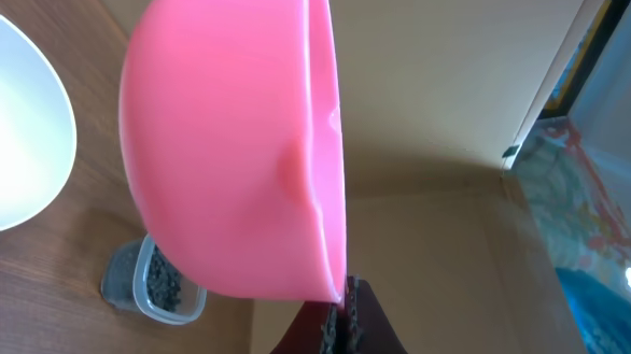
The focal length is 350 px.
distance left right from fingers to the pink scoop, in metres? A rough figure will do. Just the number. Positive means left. 0.02
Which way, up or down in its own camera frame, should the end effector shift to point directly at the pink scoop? up
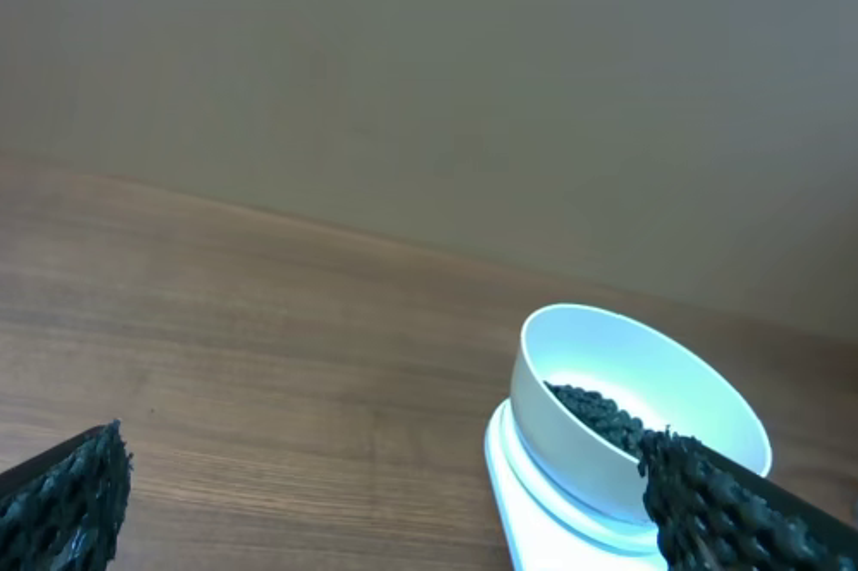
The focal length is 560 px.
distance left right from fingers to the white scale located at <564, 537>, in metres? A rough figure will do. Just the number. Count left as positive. -0.10
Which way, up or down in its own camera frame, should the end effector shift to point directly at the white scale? down
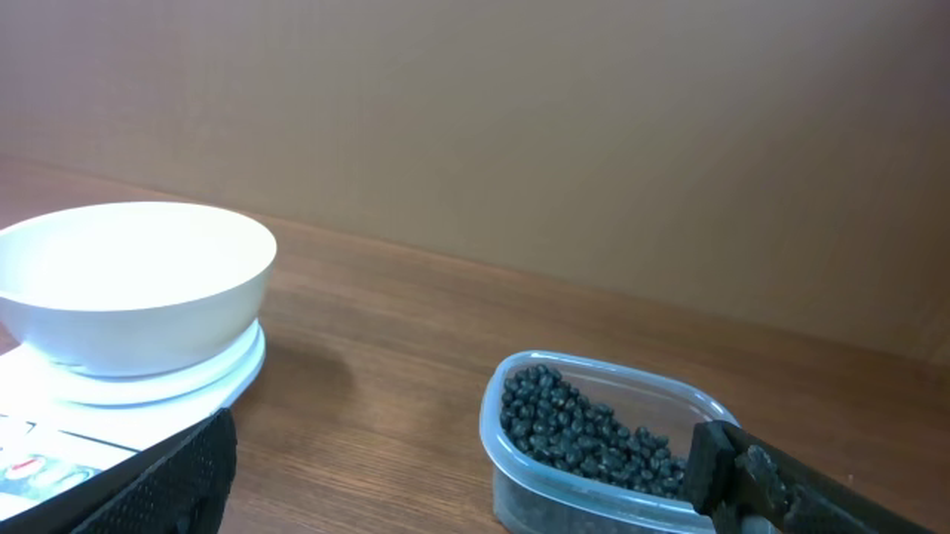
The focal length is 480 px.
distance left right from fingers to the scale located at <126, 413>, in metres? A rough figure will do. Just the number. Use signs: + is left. 0.21
